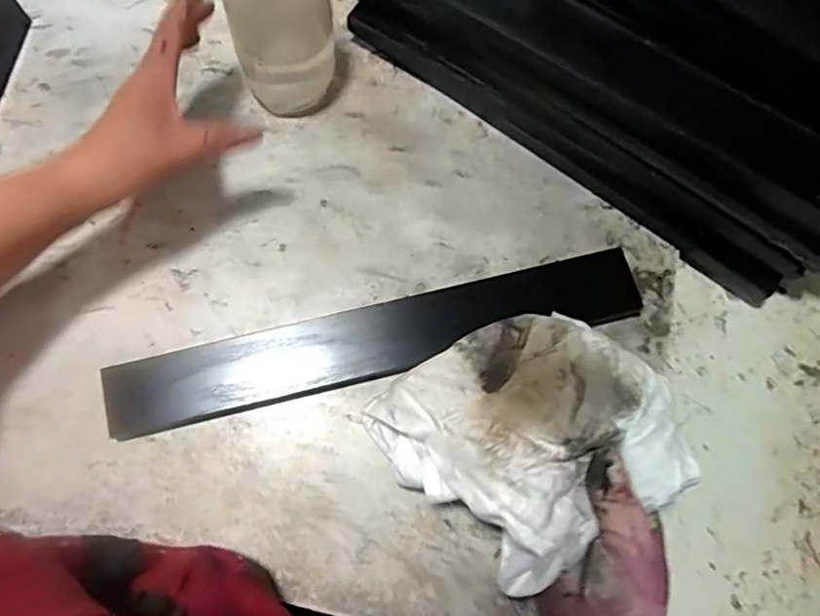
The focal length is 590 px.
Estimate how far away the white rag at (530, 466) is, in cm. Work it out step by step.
Endpoints: (436, 503), (643, 359)
Actual span ≈ 15.9 cm
Span in the image = √((643 − 436)² + (503 − 359)²) = 252 px
Depth = focal length × actual span ÷ span in the image = 590 × 15.9 ÷ 252 = 37.2 cm
